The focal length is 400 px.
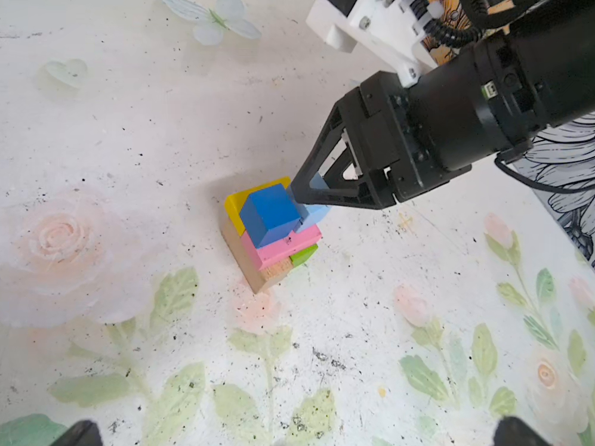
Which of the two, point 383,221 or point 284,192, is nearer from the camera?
point 284,192

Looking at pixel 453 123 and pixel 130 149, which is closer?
pixel 453 123

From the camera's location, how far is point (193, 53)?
1.432 ft

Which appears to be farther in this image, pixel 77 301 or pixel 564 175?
pixel 564 175

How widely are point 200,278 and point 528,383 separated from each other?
339 mm

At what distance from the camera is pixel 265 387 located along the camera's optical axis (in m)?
0.30

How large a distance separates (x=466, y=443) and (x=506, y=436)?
11.97 inches

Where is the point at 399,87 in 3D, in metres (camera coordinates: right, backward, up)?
(0.059, -0.231, 0.074)

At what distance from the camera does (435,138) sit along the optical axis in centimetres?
22.6

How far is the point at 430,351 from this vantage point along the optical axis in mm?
377

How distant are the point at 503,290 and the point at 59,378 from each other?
43.0 cm

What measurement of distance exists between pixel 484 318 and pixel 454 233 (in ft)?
0.31

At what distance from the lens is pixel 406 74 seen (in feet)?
0.80

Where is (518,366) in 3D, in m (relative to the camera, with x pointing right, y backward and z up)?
(0.226, -0.411, -0.137)

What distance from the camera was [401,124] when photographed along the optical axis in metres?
0.22

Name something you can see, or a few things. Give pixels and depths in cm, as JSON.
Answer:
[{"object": "tower", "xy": [268, 242], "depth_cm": 30.1}]

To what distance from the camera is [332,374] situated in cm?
33.0

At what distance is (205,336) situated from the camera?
0.31m
